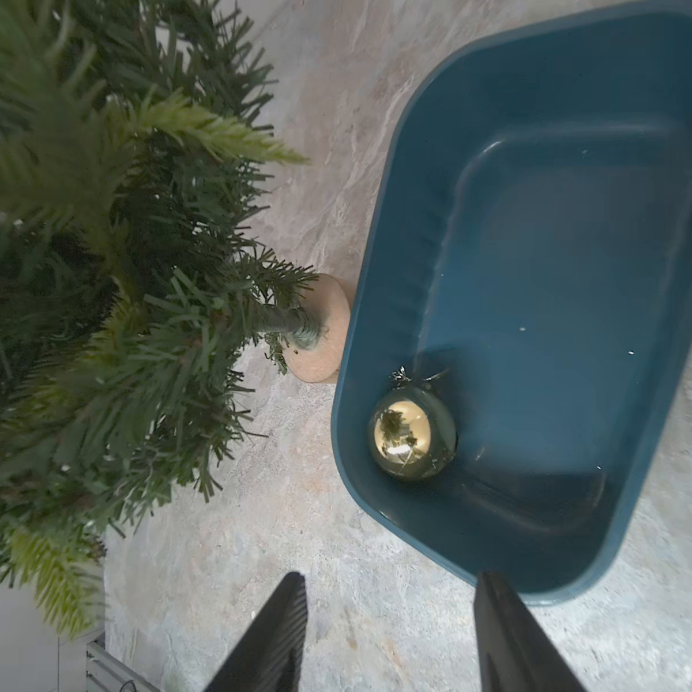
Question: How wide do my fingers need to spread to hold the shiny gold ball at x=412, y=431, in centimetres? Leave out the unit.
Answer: 5.4

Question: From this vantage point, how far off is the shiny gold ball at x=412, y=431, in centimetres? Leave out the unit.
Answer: 23.7

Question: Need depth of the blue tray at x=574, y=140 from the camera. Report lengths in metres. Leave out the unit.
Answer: 0.228

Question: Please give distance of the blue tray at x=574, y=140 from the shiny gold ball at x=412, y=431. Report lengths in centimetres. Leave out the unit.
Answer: 18.7

